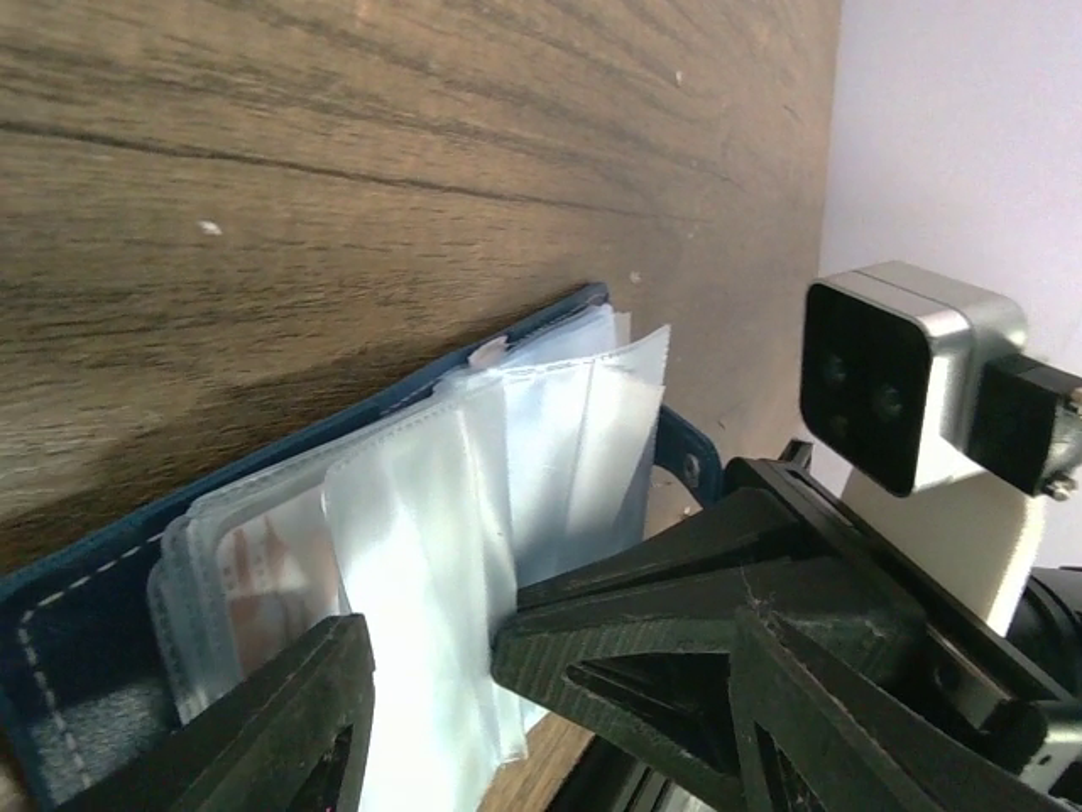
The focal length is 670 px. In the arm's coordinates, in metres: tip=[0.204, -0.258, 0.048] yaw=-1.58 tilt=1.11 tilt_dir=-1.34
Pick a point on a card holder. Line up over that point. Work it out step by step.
Card holder: at (85, 684)
Where the gripper would land: (387, 606)
Gap right in the image ≈ -0.042 m
Gap up in the image ≈ 0.009 m (measured in the arm's xy plane; from this camera angle, the point appears below the landing spot)
Image right, in the arm's axes = (cos(yaw), sin(yaw)) = (cos(-1.58), sin(-1.58)) = (-0.009, -1.000)
Image up, in the arm's axes = (-sin(yaw), cos(yaw)) = (1.000, -0.009)
Move = gap right × image right + gap up × image up = -0.042 × (-0.009, -1.000) + 0.009 × (1.000, -0.009) = (0.009, 0.042) m
Goal = tip + move = (0.204, -0.258) + (0.009, 0.042) = (0.213, -0.216) m
Length of the move = √(0.009² + 0.042²) = 0.043 m
Lined up to begin with (within 0.02 m)? 0.043 ≥ 0.02, so no
